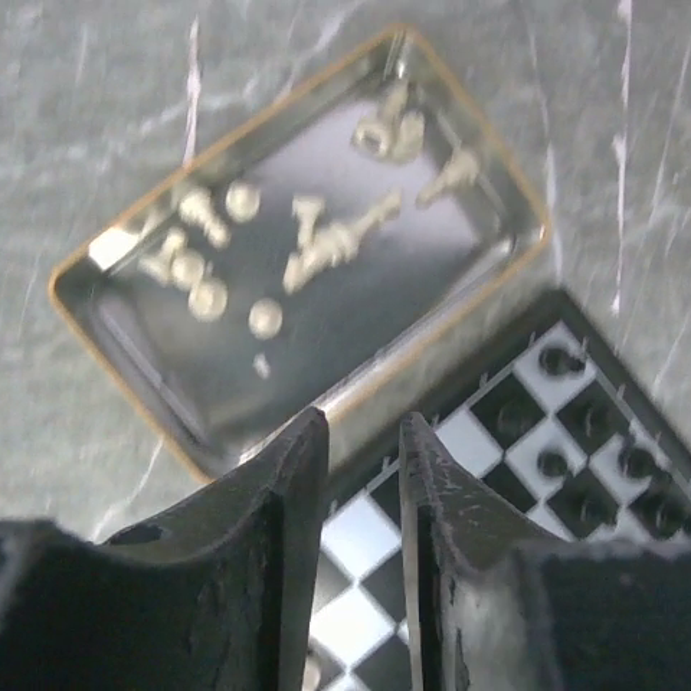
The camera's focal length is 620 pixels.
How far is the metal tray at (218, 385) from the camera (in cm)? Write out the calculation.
Real size ~ 21.5 cm
Edges: (130, 398), (482, 116)
Size in the image = sqrt((482 - 130)**2 + (398 - 116)**2) = 451 px
Distance from the camera = focal length * real size / size in the image = 620 * 21.5 / 451 = 29.6 cm
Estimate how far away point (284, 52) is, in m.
0.305
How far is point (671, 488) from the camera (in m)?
0.322
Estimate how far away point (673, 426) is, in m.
0.323
